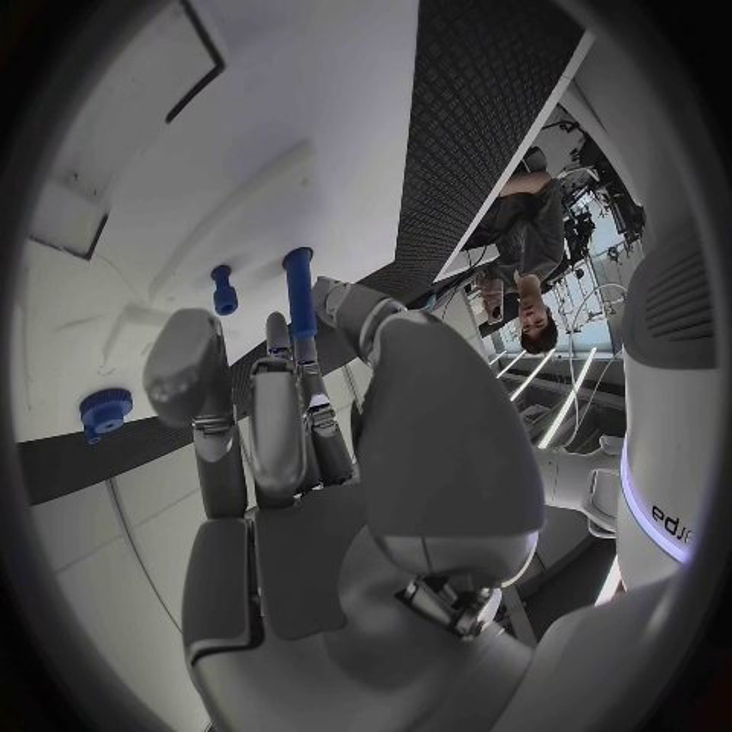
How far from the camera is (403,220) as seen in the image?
0.165 m

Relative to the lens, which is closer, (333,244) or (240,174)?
(240,174)

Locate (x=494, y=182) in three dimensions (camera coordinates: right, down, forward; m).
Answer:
(0.142, -0.154, 0.155)

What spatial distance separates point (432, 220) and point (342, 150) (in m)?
0.145

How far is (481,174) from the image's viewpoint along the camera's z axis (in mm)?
139

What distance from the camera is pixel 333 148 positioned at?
0.074m

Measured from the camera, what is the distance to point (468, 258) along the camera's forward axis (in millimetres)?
492

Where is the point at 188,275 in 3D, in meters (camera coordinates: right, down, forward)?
(-0.094, -0.040, 0.084)

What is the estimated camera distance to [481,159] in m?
0.120

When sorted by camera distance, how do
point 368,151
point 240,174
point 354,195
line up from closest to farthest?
point 240,174 < point 368,151 < point 354,195

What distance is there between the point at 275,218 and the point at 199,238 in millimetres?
40

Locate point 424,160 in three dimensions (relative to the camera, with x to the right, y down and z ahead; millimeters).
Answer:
(43, -110, 108)

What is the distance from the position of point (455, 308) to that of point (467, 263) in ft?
2.611

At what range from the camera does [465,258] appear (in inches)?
19.16

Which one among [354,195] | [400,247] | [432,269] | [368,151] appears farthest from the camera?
[432,269]

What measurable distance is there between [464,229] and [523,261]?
0.760 metres

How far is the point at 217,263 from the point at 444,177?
170 millimetres

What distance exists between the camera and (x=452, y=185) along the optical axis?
0.467ft

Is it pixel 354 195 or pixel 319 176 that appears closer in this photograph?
pixel 319 176

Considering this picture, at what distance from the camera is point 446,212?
0.183m

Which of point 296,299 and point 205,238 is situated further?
point 296,299

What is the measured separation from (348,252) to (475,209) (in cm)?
17.1

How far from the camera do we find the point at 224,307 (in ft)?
0.310
